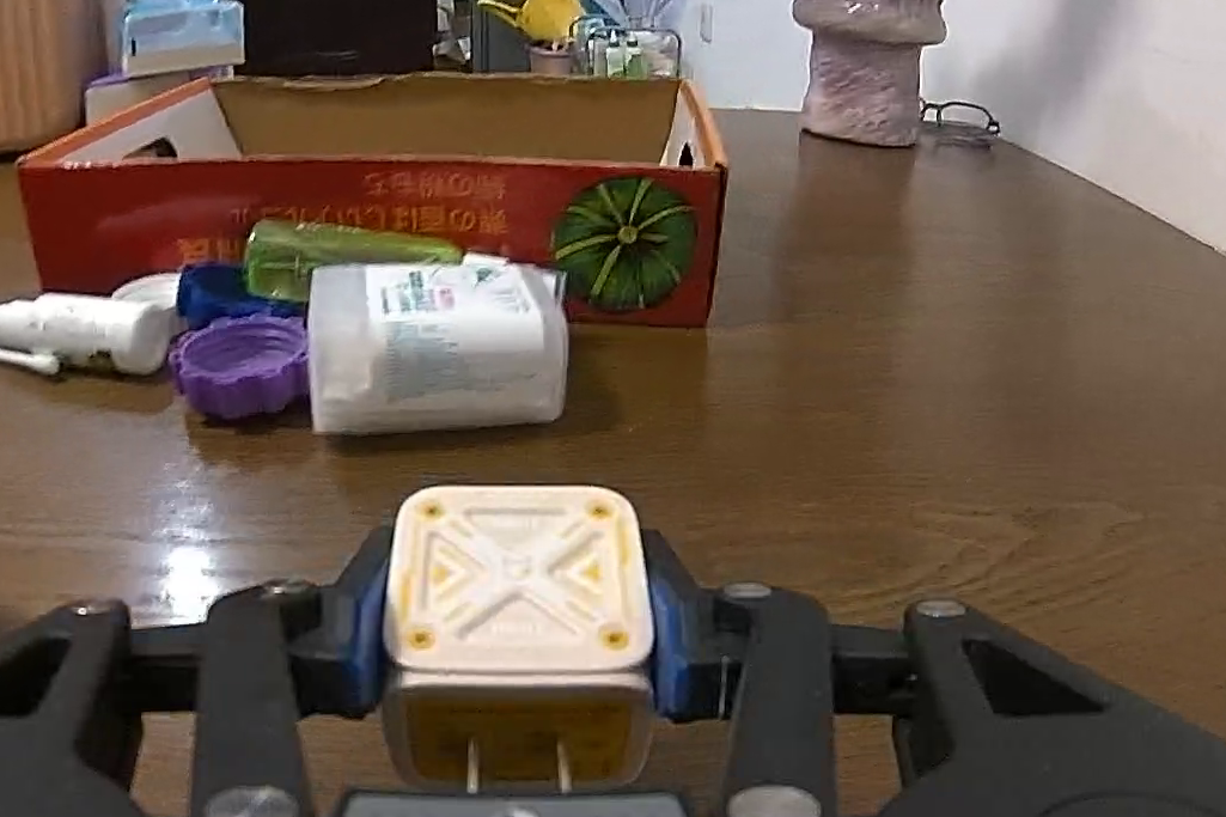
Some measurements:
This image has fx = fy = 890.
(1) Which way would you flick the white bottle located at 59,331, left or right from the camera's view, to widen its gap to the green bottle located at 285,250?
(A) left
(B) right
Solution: (A)
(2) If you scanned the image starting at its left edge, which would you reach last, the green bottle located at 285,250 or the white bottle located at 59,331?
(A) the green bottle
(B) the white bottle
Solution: (A)
